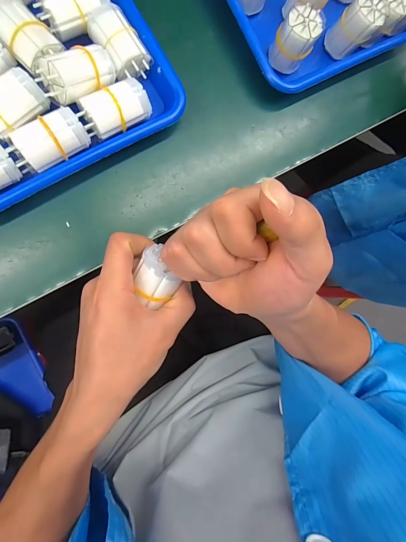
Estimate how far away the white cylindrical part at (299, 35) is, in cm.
30.7
